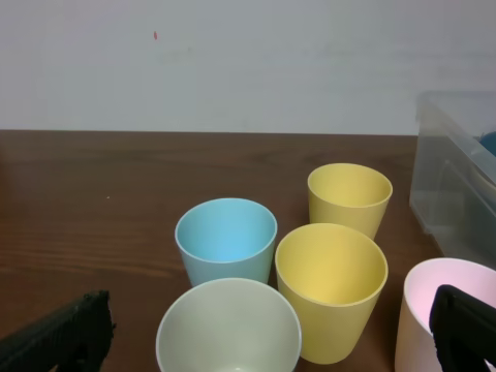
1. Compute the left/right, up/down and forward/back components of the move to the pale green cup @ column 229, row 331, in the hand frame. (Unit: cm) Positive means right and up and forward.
-2.2, -10.9, 8.4
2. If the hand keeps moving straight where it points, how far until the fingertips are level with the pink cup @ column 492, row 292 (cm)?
9.3
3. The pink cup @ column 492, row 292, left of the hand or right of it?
right
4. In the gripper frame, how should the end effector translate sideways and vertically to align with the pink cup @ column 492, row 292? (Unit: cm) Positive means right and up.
14.9, -8.5
